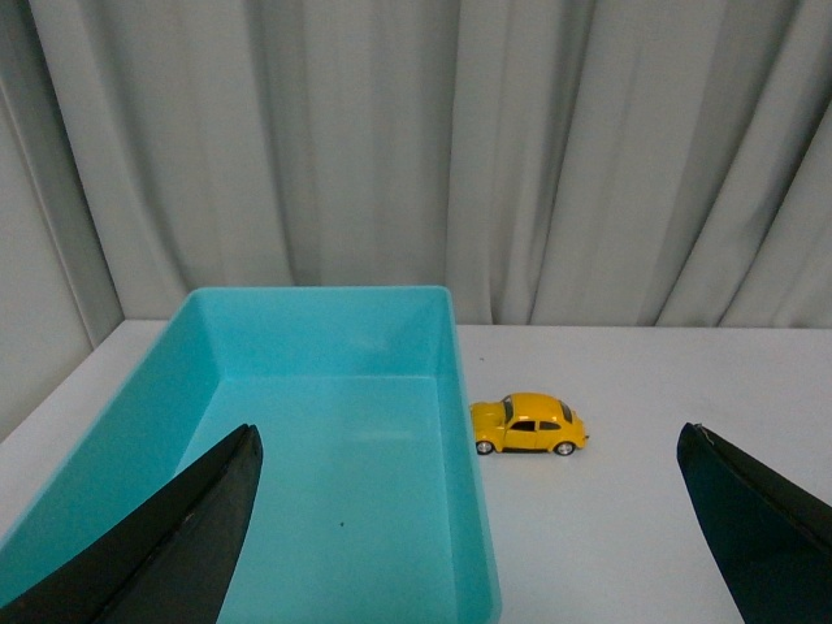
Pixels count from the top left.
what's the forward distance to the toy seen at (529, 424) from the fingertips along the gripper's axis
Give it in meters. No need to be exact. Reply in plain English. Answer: The axial distance from the jaws to the toy seen at (529, 424) is 0.25 meters.
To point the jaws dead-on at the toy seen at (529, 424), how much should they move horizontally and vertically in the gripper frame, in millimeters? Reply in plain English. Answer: Aligning the claw with the toy seen at (529, 424) in the tool frame takes 86 millimeters right and 220 millimeters down.
